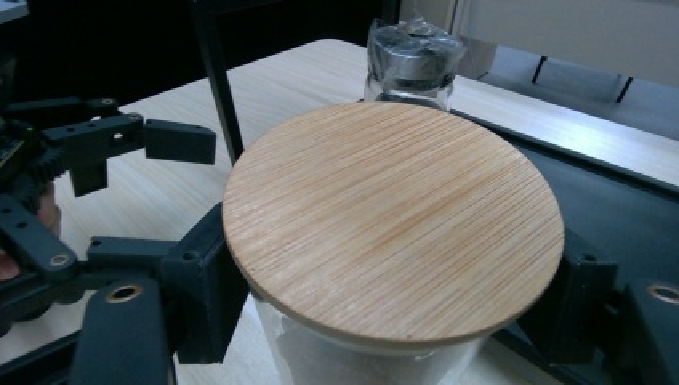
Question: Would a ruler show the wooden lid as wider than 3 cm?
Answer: Yes

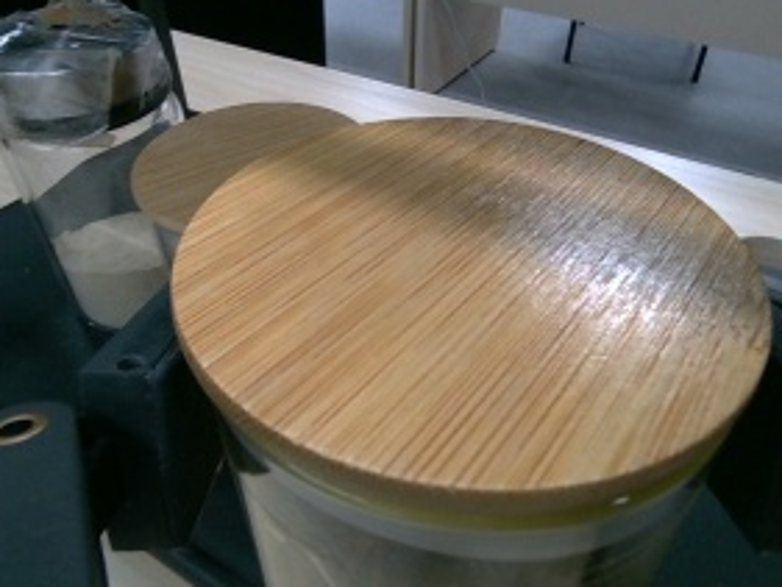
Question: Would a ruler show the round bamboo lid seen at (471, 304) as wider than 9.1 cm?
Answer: No

